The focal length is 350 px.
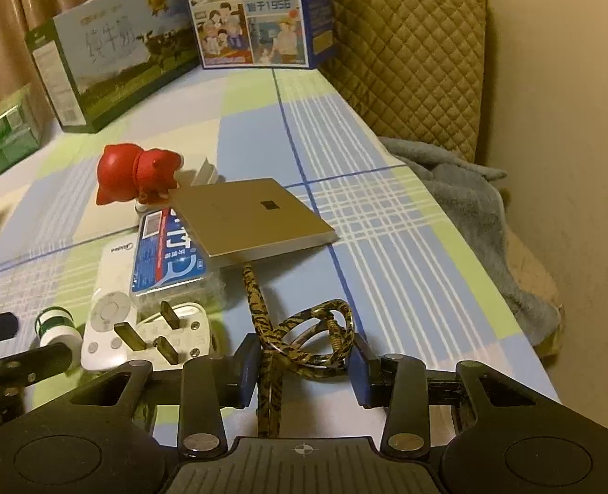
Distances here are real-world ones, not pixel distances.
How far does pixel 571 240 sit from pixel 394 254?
0.629 metres

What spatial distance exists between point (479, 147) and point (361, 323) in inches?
33.23

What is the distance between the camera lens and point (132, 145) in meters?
0.241

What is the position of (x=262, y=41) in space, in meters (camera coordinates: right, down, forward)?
(-0.065, -0.327, 0.484)

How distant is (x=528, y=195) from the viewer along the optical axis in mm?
698

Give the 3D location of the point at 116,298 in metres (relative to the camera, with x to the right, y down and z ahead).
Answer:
(-0.123, 0.033, 0.204)

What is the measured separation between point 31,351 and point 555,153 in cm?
84.6

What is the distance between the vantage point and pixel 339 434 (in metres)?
0.149

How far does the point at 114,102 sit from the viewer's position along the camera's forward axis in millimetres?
460

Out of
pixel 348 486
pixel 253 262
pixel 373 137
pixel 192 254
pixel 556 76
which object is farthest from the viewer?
pixel 556 76

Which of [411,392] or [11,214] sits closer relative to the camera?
[411,392]

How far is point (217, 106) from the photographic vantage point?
43.2 cm

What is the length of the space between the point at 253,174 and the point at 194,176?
0.059 metres

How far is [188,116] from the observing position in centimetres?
42.2

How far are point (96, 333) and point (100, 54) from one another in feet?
1.452

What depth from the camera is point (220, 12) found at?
46.9 centimetres

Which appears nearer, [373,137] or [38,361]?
[38,361]

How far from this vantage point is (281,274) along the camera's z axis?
22.3cm

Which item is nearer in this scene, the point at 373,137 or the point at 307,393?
the point at 307,393

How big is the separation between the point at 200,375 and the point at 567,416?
0.091m

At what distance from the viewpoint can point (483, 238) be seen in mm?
586

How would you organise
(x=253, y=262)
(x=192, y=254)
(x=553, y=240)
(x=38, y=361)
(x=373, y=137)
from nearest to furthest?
1. (x=38, y=361)
2. (x=192, y=254)
3. (x=253, y=262)
4. (x=373, y=137)
5. (x=553, y=240)

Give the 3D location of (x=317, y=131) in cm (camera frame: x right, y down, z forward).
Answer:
(1.4, -12.0, 35.0)
